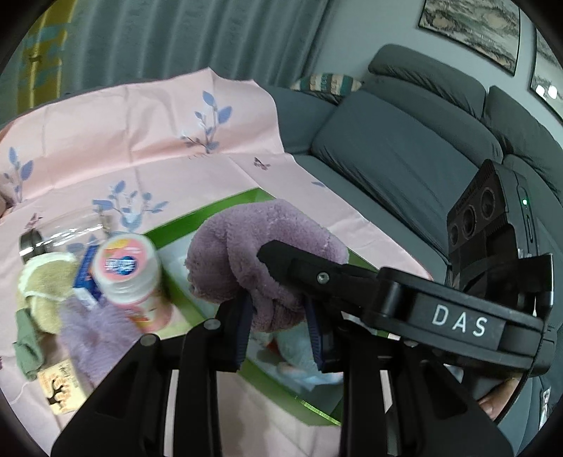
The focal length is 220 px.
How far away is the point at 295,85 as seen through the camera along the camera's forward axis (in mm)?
864

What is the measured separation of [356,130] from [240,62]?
2.322 ft

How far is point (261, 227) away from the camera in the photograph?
0.11 meters

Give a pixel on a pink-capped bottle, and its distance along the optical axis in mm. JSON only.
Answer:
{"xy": [130, 274], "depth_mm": 135}

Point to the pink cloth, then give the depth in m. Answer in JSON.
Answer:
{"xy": [140, 140], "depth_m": 0.423}

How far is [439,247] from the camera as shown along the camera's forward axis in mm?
545

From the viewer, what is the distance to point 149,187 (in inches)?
14.53

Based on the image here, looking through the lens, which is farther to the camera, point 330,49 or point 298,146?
point 330,49

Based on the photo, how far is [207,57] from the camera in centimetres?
72.1

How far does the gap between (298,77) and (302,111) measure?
0.61m

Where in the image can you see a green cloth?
(26,347)

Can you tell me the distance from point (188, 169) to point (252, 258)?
432 mm

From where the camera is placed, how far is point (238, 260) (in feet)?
0.32

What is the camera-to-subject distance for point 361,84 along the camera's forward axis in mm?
829

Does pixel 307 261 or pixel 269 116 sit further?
pixel 269 116

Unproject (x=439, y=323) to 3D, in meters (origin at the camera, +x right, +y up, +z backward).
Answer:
(0.040, -0.024, -0.041)

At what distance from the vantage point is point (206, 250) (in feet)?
0.34

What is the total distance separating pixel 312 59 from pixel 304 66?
0.07 m

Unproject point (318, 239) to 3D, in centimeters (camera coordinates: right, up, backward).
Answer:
(1.9, -0.5, -11.1)

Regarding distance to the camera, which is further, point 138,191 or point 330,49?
point 330,49
